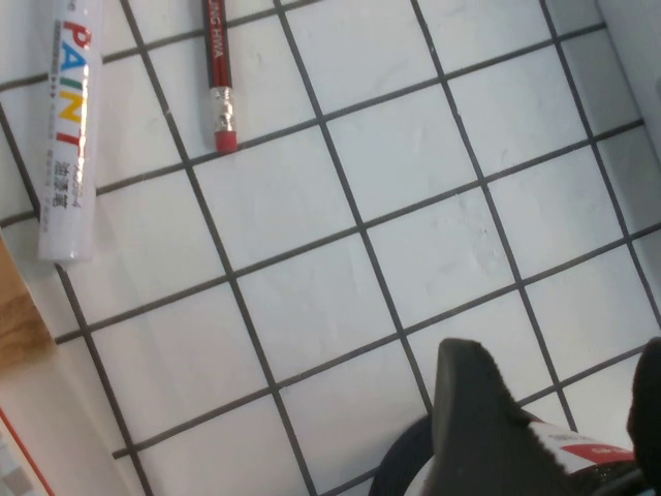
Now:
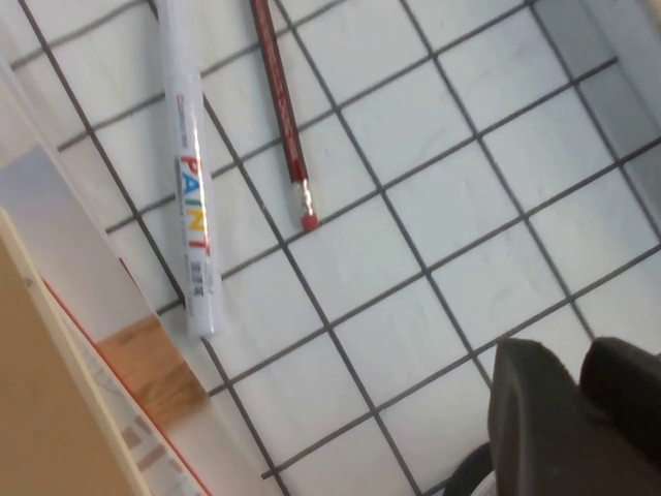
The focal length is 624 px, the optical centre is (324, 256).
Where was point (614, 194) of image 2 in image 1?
[583, 174]
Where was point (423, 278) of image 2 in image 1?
[357, 235]
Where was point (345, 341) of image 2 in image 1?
[249, 297]
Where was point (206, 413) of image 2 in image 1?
[48, 365]
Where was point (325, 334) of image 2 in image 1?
[226, 284]
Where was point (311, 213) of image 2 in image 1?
[229, 130]
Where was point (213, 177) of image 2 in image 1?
[104, 61]
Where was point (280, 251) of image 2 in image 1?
[182, 172]
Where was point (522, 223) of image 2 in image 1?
[478, 189]
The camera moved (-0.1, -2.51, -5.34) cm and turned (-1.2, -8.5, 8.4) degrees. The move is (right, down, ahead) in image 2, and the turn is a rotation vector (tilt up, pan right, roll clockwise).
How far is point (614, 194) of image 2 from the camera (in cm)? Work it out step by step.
In image 1: (583, 174)
Lens distortion: small
Corrected for the turn = (583, 174) rotated by (1.2, 8.5, -8.4) degrees = (683, 107)
Shift in y = 107 - 194 = -87 px
Pixels from centre = 107 - 256 = -149 px
Depth = (focal length · move down - pixels from centre · move ahead) / shift = (624 · (-2.51) - (-149) · (-5.34)) / (-87) = (-1566.24 - 795.66) / (-87) = -2361.9 / (-87) = 27.1 cm
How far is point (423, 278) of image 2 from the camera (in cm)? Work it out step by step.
In image 1: (357, 235)
Lens distortion: small
Corrected for the turn = (357, 235) rotated by (1.2, 8.5, -8.4) degrees = (447, 210)
Shift in y = 210 - 278 = -68 px
Pixels from centre = 210 - 256 = -46 px
Depth = (focal length · move down - pixels from centre · move ahead) / shift = (624 · (-2.51) - (-46) · (-5.34)) / (-68) = (-1566.24 - 245.64) / (-68) = -1811.88 / (-68) = 26.6 cm
